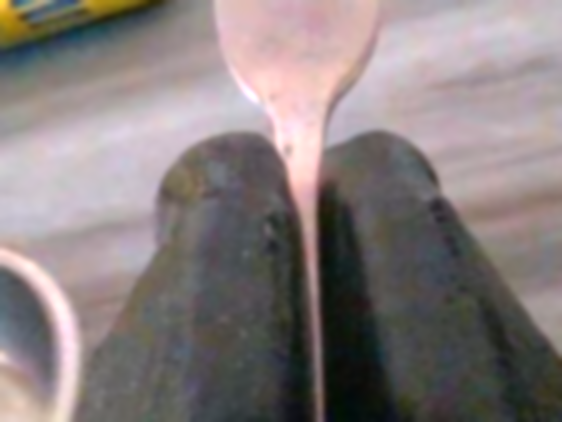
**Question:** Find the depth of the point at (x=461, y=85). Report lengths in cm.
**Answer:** It's roughly 28.3 cm from the lens.

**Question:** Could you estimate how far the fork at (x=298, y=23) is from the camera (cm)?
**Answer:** Estimated at 11.4 cm.

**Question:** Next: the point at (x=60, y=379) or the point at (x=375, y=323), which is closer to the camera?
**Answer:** Closer: the point at (x=375, y=323)

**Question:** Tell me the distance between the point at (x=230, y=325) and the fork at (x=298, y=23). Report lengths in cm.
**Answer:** roughly 6.1 cm

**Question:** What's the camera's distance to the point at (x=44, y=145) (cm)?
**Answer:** It's about 34.0 cm away.

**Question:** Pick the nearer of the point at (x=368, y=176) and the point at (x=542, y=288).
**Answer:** The point at (x=368, y=176), I think.

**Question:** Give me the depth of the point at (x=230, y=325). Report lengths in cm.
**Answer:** About 6.4 cm from the camera.

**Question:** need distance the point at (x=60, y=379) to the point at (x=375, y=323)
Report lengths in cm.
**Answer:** I'd say 13.4 cm.

